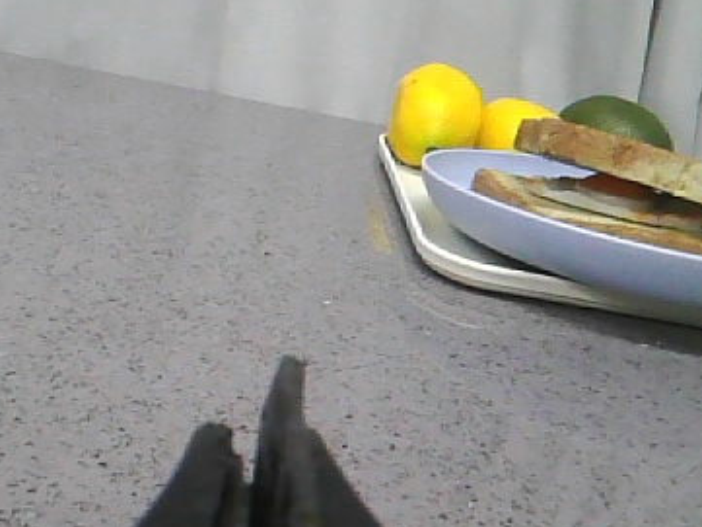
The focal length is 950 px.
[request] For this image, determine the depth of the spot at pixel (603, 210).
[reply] about 50.5 centimetres
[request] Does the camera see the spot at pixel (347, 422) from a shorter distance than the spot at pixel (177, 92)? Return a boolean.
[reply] true
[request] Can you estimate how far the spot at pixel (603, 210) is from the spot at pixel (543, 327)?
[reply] about 9.2 centimetres
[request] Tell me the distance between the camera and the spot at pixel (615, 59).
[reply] about 78.1 centimetres
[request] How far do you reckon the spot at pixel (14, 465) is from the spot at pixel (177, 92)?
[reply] about 53.3 centimetres
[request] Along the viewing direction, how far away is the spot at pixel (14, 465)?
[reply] about 25.9 centimetres
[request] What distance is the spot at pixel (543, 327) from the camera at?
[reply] about 44.5 centimetres
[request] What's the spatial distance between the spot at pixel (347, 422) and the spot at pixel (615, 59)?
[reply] about 54.6 centimetres
